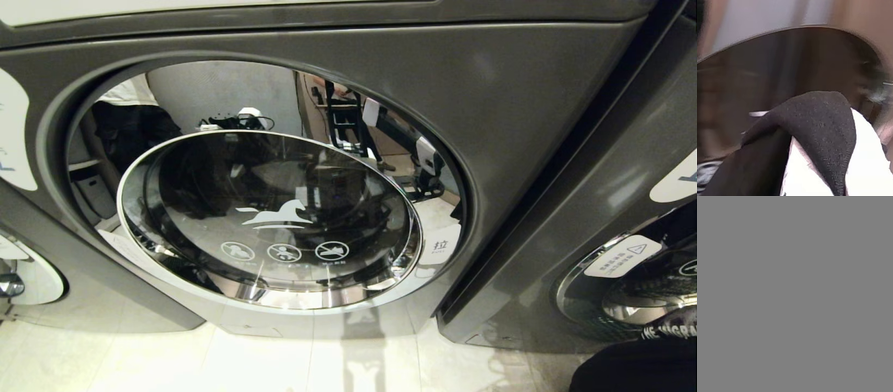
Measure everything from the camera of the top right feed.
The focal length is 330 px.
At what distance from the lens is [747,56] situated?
300mm

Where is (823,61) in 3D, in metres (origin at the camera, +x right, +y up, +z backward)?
(0.030, 0.038, -0.360)

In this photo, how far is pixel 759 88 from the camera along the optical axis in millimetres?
341

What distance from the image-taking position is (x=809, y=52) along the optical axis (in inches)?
13.33

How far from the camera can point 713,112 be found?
33.0 centimetres

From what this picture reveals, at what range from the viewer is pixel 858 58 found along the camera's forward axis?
387mm

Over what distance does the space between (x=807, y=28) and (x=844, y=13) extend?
40mm

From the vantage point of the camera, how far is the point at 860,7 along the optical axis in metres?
0.325

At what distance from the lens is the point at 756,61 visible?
0.311 metres

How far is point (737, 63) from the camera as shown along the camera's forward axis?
300 mm

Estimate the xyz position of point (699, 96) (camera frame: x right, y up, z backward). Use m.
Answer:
(-0.086, 0.001, -0.306)

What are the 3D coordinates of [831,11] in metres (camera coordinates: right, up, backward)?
(0.033, 0.077, -0.311)

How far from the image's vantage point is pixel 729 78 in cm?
30.8
